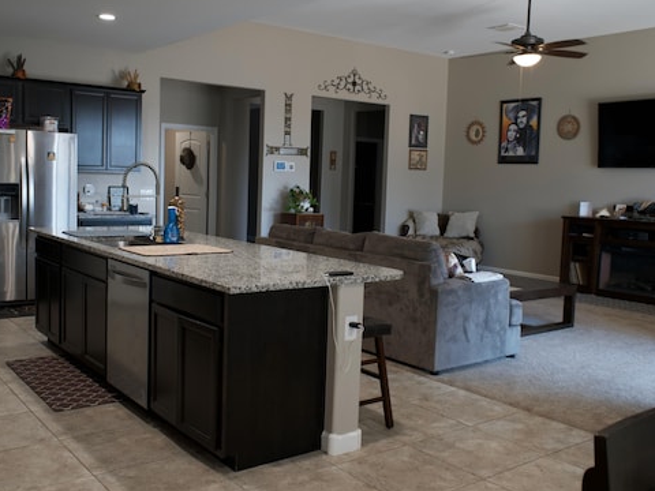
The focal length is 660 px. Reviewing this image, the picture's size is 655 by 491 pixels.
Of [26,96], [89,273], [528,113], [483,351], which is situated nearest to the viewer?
[89,273]

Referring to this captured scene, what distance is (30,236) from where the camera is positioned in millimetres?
6203

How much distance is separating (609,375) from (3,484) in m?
3.96

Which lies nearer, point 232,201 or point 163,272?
point 163,272

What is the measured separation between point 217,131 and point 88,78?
2935 millimetres

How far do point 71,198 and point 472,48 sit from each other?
19.9ft

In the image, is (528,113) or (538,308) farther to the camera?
(528,113)

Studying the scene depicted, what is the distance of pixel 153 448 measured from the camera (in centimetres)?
319

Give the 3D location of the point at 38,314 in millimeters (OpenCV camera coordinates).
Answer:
(-2220, 530, 5018)

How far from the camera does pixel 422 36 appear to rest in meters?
8.88

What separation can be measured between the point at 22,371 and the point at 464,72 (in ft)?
26.4

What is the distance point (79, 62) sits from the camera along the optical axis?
6.96 m

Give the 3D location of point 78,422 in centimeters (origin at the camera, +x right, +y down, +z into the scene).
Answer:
(-132, 94, 347)

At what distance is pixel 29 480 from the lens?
109 inches

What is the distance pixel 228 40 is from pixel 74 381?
17.1 ft

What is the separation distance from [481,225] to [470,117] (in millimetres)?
1656

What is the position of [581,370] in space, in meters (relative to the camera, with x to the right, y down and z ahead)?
(1.86, 0.91, 4.94)

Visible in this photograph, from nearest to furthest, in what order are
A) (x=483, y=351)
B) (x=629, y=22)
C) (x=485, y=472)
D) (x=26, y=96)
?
(x=485, y=472) < (x=483, y=351) < (x=26, y=96) < (x=629, y=22)

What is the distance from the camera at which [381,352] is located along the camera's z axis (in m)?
3.61

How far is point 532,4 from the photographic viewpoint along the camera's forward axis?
23.6 ft

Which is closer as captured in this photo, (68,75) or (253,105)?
(68,75)

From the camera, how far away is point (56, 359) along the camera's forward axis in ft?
15.0

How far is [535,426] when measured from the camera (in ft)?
12.4
